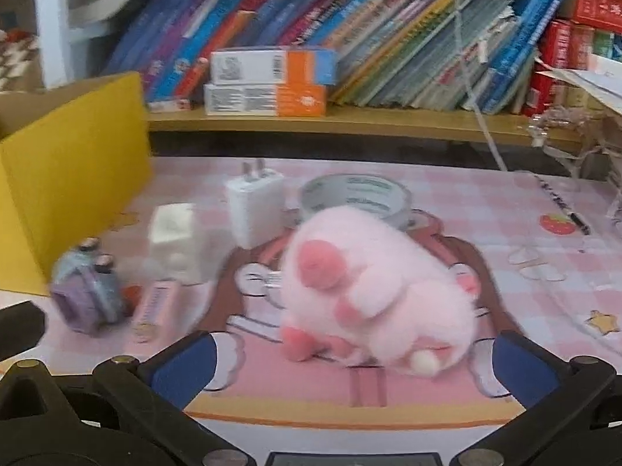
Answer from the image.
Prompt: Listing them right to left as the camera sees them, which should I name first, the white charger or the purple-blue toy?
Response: The white charger.

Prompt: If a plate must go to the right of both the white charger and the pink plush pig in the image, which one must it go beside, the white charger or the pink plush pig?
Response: The pink plush pig.

